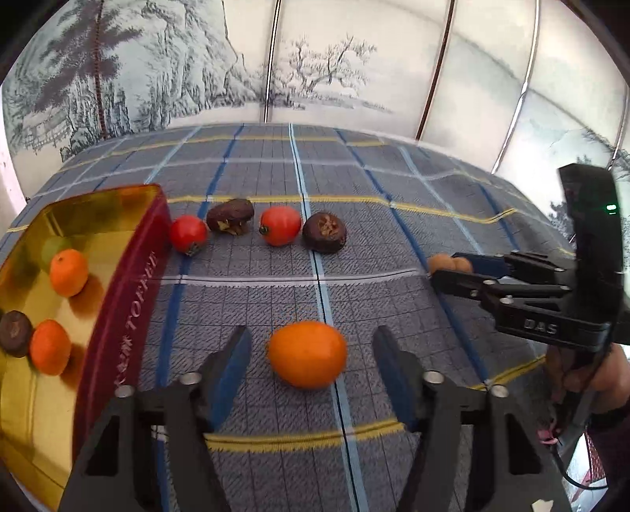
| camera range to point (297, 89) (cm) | 53.2 |
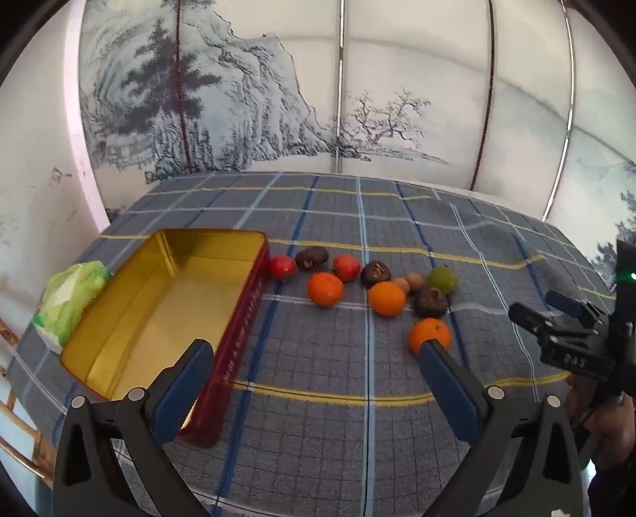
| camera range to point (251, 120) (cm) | 61.8 |
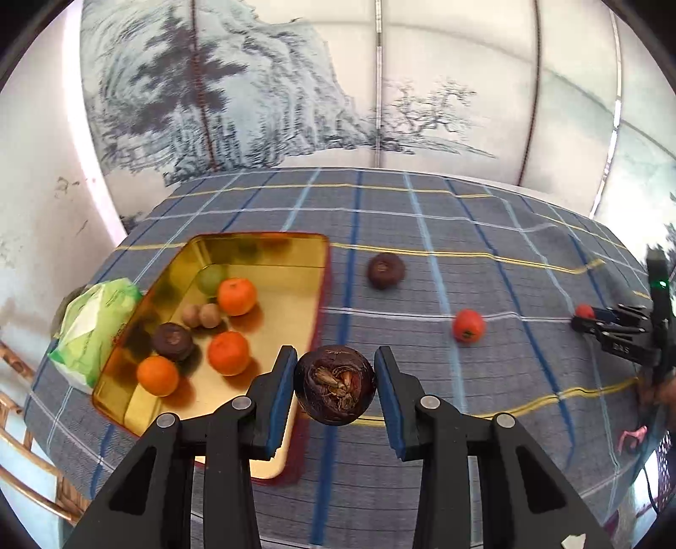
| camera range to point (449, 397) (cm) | 18.6 |
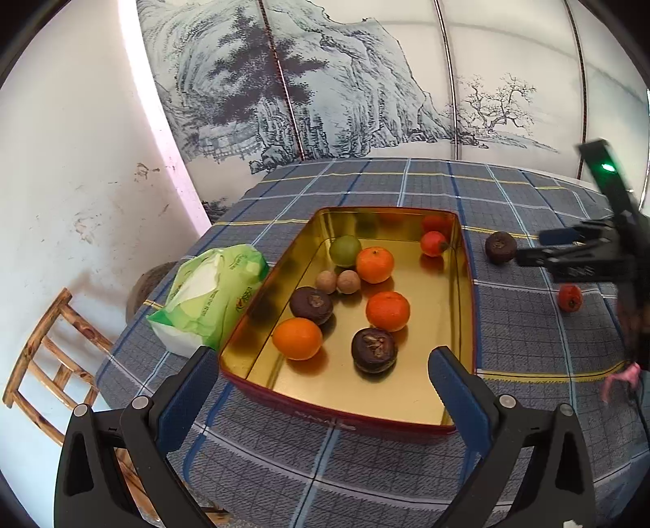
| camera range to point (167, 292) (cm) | 33.1 |
